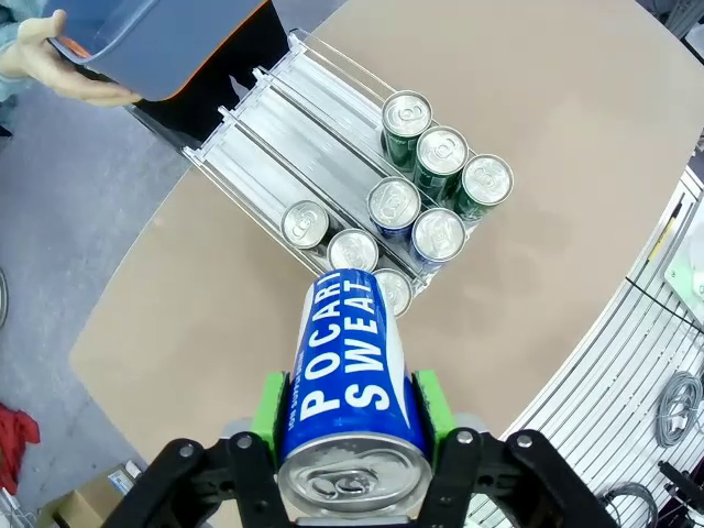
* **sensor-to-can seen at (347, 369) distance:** 130 millimetres
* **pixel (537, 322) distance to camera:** 489 millimetres
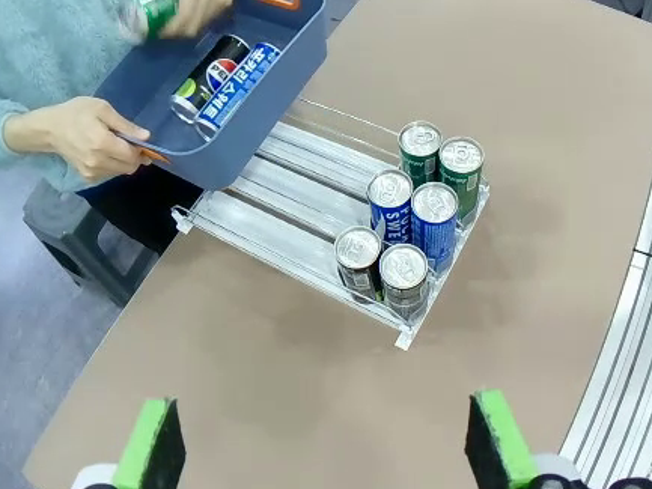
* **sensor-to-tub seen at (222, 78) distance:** 620 millimetres
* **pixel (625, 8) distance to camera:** 2109 millimetres
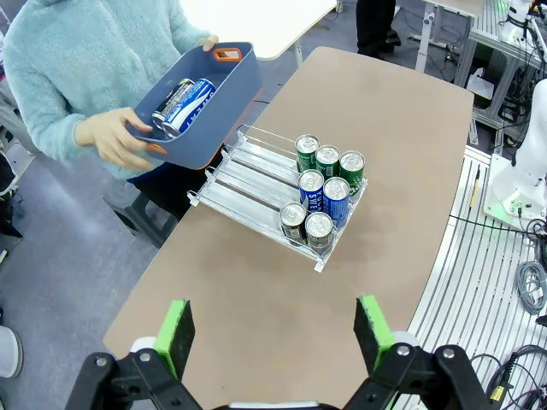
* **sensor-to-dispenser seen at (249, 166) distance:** 806 millimetres
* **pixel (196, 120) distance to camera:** 530 millimetres
